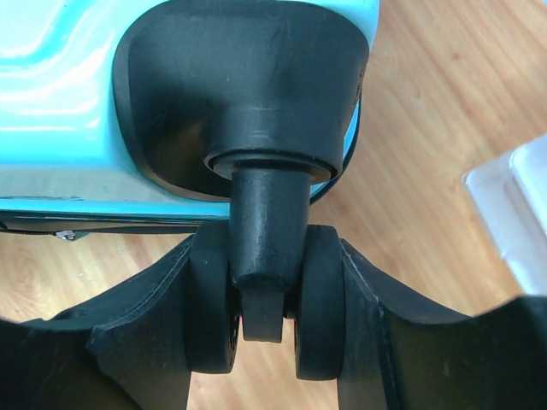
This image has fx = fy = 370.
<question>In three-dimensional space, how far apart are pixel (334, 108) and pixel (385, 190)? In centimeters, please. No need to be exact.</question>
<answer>~23 cm</answer>
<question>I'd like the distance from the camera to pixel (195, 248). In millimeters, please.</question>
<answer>~116 mm</answer>
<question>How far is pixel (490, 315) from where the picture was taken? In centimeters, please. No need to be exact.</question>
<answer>~4 cm</answer>
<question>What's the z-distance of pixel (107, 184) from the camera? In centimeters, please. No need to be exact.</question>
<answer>~13 cm</answer>
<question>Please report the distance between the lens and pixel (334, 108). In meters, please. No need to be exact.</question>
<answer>~0.11 m</answer>
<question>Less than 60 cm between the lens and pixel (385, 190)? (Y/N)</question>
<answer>Y</answer>
